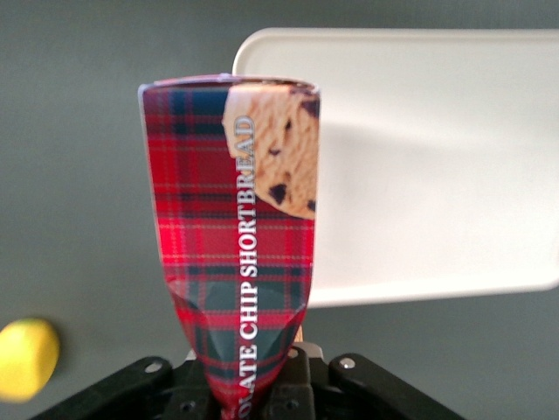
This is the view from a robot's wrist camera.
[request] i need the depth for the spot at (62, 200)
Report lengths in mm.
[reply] 296 millimetres.
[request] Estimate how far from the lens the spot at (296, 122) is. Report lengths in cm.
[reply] 7.2 centimetres.
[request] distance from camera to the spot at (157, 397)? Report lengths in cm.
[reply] 10.4 centimetres.
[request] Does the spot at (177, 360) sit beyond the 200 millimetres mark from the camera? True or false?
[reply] True.
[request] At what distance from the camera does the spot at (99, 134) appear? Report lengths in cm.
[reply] 28.2 centimetres.
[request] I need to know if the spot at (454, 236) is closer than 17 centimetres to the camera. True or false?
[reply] False.
